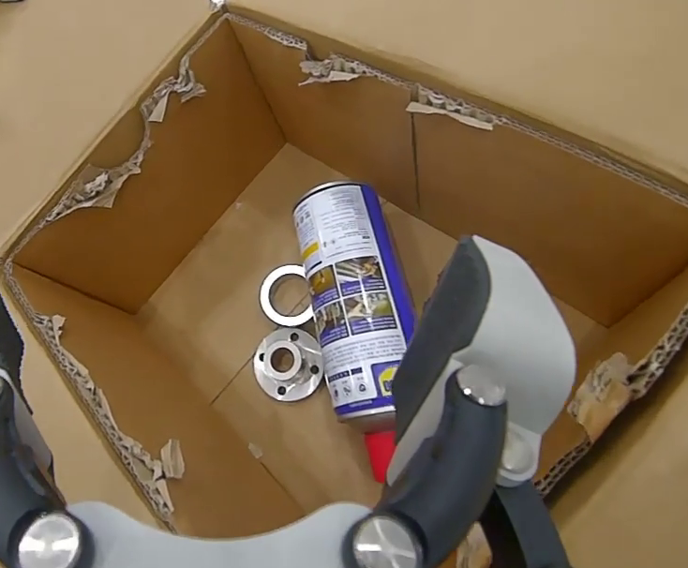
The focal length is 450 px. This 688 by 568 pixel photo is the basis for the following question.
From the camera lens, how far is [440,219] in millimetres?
359

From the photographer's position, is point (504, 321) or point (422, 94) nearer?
point (504, 321)

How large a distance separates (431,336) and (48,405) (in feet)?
0.69

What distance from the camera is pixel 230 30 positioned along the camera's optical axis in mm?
288

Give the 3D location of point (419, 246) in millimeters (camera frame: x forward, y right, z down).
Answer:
(374, 55, -25)

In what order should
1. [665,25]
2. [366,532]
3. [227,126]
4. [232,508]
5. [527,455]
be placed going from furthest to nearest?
[227,126]
[232,508]
[665,25]
[527,455]
[366,532]

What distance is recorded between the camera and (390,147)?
0.31 meters

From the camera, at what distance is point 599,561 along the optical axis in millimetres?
171

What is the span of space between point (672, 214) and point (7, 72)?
38.9 cm

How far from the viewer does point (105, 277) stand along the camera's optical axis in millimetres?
344

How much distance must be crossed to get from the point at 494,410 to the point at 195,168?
12.56 inches

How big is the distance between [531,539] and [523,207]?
8.80 inches

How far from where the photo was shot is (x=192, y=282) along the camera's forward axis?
0.40 m

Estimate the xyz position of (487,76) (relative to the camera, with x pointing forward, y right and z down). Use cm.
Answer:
(22.1, 6.7, -9.5)

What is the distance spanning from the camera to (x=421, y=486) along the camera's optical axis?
74mm

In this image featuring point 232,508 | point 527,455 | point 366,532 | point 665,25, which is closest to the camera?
point 366,532

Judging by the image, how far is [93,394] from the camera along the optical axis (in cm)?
22.8

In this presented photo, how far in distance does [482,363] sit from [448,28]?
0.655ft

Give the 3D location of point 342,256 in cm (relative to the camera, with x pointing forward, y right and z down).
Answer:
(31.1, -0.4, -1.3)

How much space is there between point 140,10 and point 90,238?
169 millimetres

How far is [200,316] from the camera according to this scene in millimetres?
387

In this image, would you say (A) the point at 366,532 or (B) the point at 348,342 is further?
(B) the point at 348,342

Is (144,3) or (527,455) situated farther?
(144,3)
